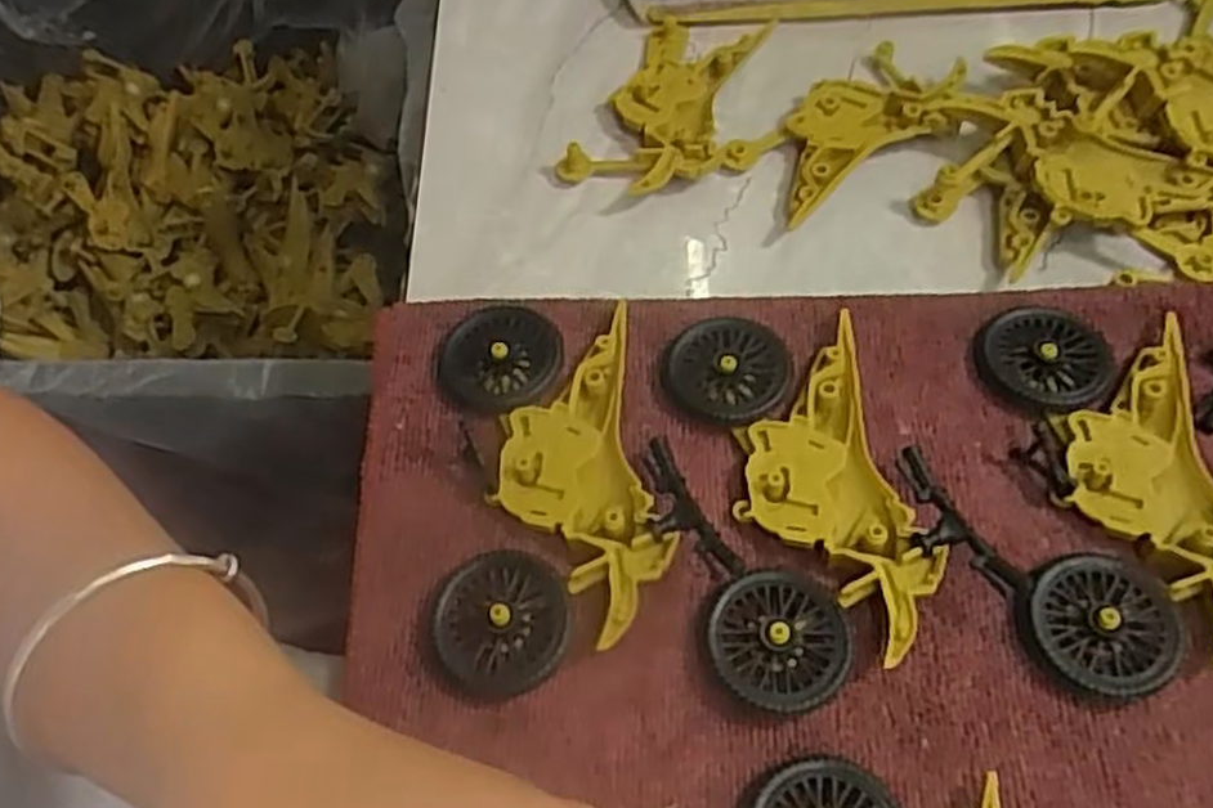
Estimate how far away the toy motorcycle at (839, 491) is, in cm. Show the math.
Endpoints: (842, 310), (891, 669)
Physical span ≈ 10.2 cm
Span in pixels = √((891 - 842)² + (669 - 310)²) = 362 px
Focal length ≈ 1000 px
Depth = focal length · physical span / span in pixels = 1000 · 10.2 / 362 = 28.2 cm
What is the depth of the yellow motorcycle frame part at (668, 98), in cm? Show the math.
Endpoints: (567, 145), (781, 143)
Physical span ≈ 8.0 cm
Span in pixels = √((781 - 567)² + (145 - 143)²) = 214 px
Depth = focal length · physical span / span in pixels = 1000 · 8.0 / 214 = 37.4 cm
